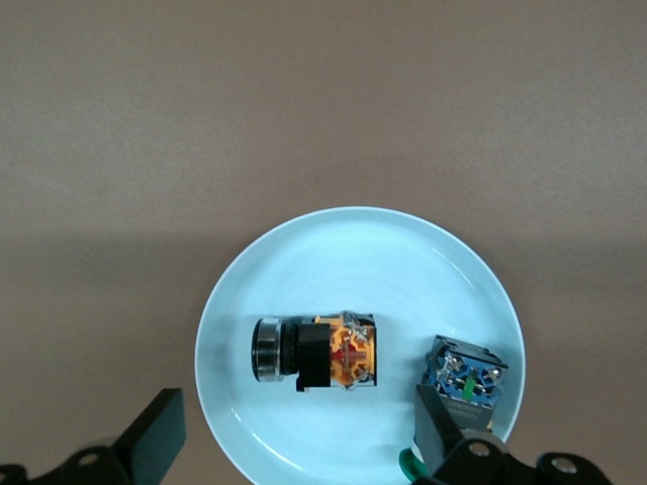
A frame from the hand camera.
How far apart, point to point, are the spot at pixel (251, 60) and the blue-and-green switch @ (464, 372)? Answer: 21.1 centimetres
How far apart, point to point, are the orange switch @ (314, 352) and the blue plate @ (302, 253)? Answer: 5.8 centimetres
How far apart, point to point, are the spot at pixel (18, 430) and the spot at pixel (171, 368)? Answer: 11.6 centimetres
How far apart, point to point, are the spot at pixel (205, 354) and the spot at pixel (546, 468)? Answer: 18.3 centimetres
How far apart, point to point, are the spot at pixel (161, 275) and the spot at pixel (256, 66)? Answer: 13.8 centimetres
